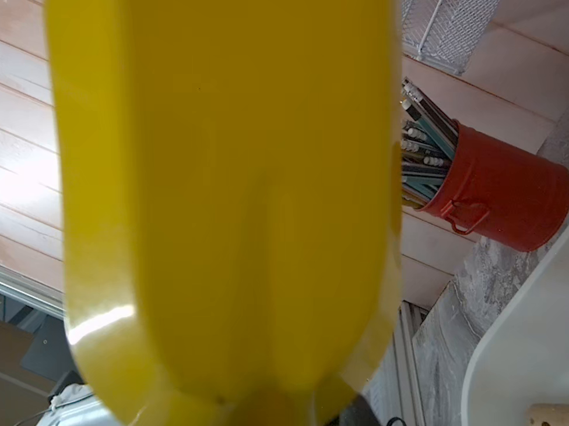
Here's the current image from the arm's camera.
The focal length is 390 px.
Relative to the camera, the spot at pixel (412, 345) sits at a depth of 0.57 m.
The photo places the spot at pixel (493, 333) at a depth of 0.29 m.
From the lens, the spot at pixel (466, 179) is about 0.35 m away.
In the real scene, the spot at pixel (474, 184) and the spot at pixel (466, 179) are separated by 0.01 m, point to point.
